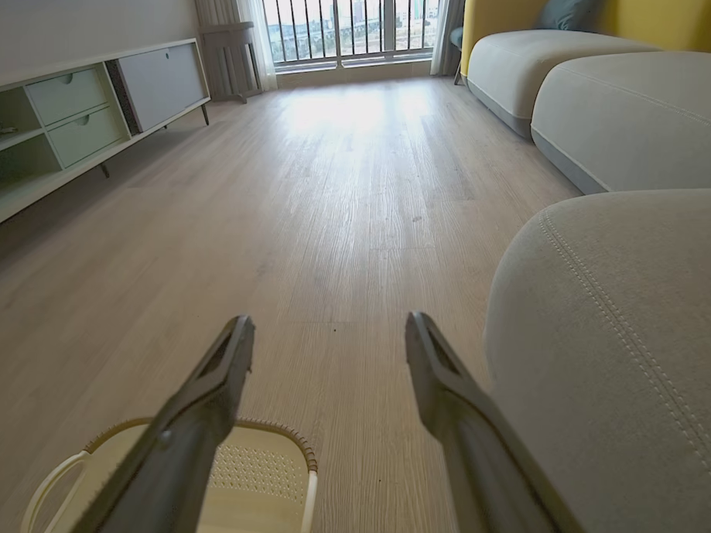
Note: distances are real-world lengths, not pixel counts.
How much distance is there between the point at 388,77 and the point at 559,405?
353.9cm

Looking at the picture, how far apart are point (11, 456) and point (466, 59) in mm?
2980

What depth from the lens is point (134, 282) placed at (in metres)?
1.02

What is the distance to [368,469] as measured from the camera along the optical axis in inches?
22.43

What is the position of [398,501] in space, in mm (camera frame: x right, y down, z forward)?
(59, 324, 532)

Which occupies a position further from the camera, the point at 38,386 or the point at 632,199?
the point at 38,386

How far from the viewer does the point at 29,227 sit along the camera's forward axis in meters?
1.38

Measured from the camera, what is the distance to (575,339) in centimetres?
34.4

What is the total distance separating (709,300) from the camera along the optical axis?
0.955ft

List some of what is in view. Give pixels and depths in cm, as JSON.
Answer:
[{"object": "seat", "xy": [643, 334], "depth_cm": 29.2}]

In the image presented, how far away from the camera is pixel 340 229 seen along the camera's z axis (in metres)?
1.19

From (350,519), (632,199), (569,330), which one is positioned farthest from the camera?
(350,519)

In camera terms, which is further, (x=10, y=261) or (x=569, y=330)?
(x=10, y=261)

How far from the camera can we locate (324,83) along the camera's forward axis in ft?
11.26

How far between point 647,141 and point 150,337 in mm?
1187

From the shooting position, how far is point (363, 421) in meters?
0.64

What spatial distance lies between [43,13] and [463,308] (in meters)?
2.17

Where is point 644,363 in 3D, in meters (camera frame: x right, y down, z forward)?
(0.200, 0.068, 0.279)
